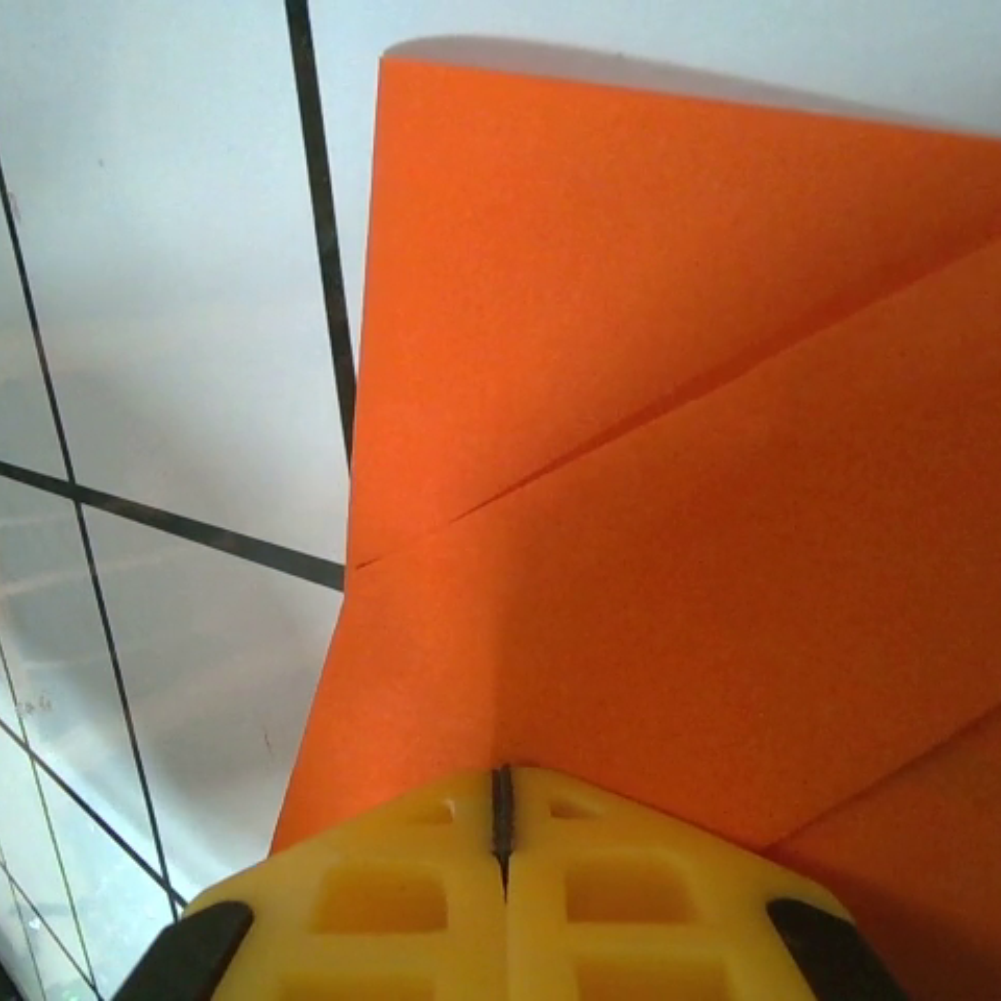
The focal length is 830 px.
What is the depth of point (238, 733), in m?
0.145
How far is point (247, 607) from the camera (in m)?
0.129
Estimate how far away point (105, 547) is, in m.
0.166
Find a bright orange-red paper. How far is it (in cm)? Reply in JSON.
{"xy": [755, 501], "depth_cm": 6.2}
